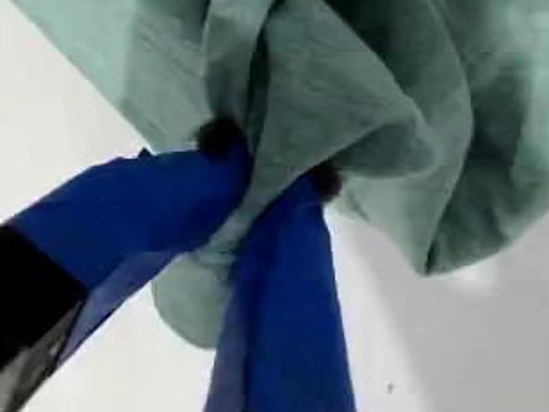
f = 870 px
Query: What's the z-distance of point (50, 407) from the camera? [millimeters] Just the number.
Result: 302
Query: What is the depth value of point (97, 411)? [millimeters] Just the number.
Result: 291
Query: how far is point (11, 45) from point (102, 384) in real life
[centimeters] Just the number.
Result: 11.2
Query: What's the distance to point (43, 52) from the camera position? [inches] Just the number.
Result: 9.6
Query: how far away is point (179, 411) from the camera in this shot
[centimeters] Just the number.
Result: 27.2
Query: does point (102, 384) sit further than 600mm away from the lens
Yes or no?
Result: No
